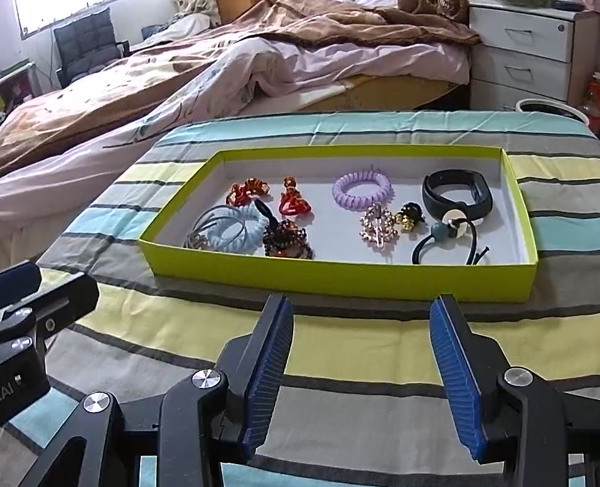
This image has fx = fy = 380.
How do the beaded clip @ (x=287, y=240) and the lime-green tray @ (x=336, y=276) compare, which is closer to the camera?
The lime-green tray is closest.
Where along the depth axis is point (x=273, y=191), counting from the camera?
14.1 inches from the camera.
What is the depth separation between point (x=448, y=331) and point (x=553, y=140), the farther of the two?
Just about 9.7 inches.
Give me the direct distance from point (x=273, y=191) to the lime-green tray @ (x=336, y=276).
My estimate is 6.0 inches.
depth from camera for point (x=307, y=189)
Approximately 13.7 inches.
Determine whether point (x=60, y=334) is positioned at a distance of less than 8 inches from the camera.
No
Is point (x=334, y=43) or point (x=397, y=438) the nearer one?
Point (x=397, y=438) is the nearer one.
